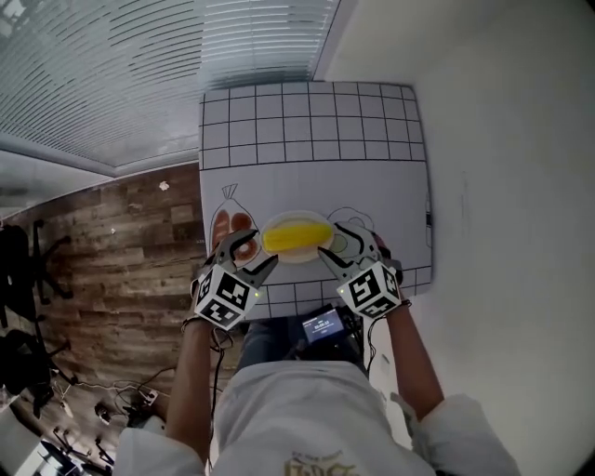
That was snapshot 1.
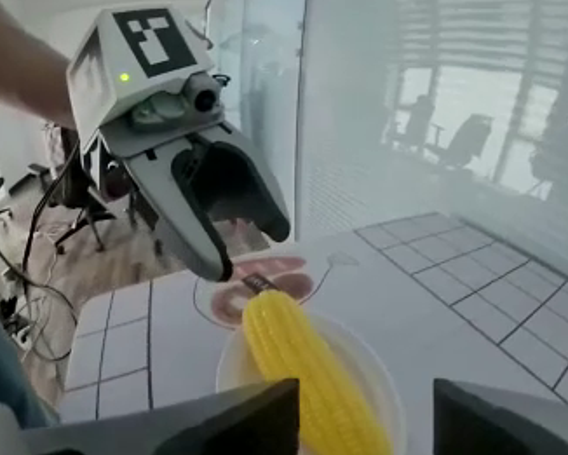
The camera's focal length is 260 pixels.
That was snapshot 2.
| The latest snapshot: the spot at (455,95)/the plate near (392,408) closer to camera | plate near (392,408) |
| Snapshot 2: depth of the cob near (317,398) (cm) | 13 |
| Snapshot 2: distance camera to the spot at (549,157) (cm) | 25 |
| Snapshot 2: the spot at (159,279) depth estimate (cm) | 33 |
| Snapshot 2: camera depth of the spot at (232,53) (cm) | 201 |
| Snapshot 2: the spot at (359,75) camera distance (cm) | 65 |
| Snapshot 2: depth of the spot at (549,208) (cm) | 26 |
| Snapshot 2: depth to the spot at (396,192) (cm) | 61 |
